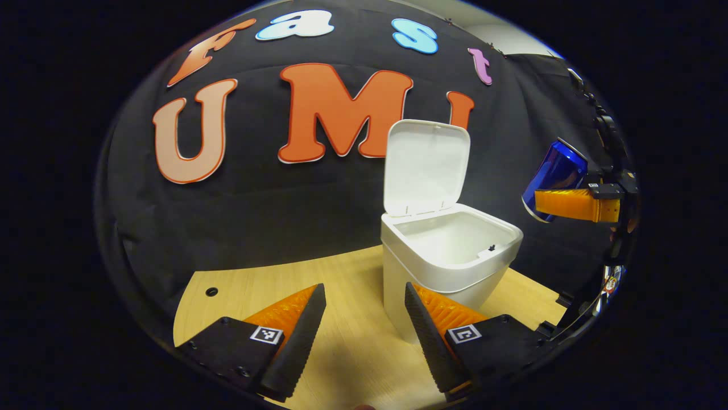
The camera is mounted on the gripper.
camera-nearest of the white desktop bin at pixel [443, 256] and point [479, 238]: Point [479, 238].
depth order point [491, 254] vs point [259, 172] - farther: Point [259, 172].
distance from camera to point [306, 115]: 37.4 cm.
point [276, 320] camera depth: 8.3 cm.
